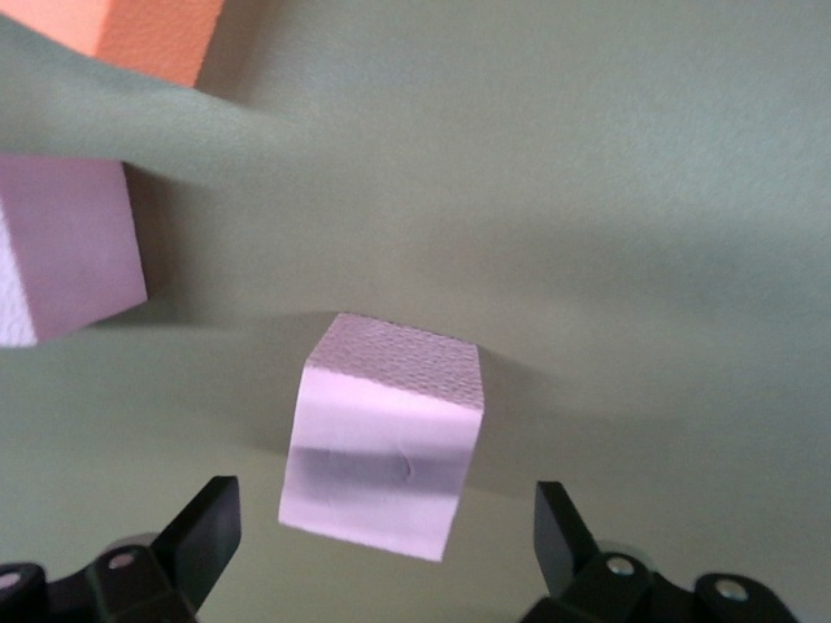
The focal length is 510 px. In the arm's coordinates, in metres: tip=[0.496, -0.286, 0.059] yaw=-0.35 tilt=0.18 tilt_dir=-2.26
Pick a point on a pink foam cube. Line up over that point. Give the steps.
Pink foam cube: pixel (384, 452)
Where the gripper would land: (389, 500)
Error right in the picture ≈ -0.001 m
Error up in the picture ≈ 0.019 m
Picture right, in the arm's axes = (cos(yaw), sin(yaw)) = (cos(-0.35), sin(-0.35)) = (0.939, -0.343)
Picture up, in the arm's axes = (-sin(yaw), cos(yaw)) = (0.343, 0.939)
Move = error right × picture right + error up × picture up = -0.001 × (0.939, -0.343) + 0.019 × (0.343, 0.939) = (0.006, 0.018) m
New position = tip + move = (0.496, -0.286) + (0.006, 0.018) = (0.502, -0.268) m
Length of the move = √(0.006² + 0.018²) = 0.019 m
Lined up to begin with (within 0.02 m)? 0.019 < 0.02, so yes
